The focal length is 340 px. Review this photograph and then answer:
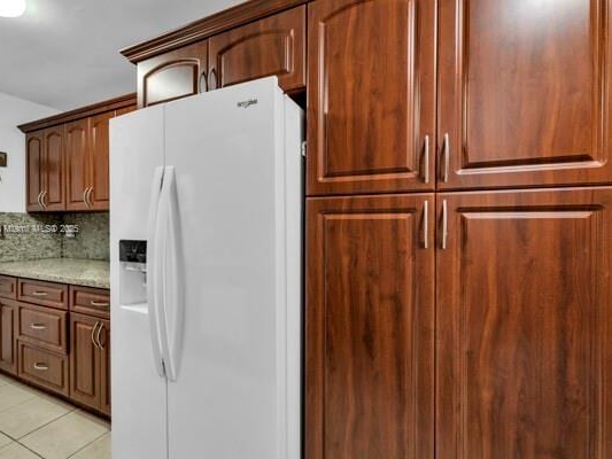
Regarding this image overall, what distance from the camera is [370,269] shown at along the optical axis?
1.19 m

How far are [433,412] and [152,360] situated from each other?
1.06 m

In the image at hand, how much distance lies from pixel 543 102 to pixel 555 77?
7cm

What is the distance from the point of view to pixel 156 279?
4.17 ft

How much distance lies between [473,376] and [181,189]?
1.16 meters

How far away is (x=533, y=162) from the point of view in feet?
3.28

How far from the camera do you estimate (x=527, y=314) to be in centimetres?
101

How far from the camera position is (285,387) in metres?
1.18

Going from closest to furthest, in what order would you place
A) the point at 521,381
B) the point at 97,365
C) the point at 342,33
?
the point at 521,381 → the point at 342,33 → the point at 97,365

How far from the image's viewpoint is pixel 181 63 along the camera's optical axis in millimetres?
1598

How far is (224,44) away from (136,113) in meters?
0.49

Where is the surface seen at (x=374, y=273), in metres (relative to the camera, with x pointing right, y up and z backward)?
(0.23, -0.15, -1.19)

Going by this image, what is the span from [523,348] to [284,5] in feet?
4.78

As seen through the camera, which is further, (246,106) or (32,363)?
(32,363)

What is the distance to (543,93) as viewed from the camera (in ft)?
3.24

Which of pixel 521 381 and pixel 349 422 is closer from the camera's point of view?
pixel 521 381

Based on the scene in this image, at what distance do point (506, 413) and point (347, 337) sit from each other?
0.51m

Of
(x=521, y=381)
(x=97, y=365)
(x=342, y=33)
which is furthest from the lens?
(x=97, y=365)

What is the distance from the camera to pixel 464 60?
106 centimetres

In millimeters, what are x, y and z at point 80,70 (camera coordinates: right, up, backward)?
(-1697, 1197, -2501)

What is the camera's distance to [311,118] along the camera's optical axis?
1.29 metres

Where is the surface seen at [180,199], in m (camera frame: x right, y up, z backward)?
(-0.47, 0.11, -1.27)

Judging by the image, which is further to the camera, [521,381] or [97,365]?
[97,365]
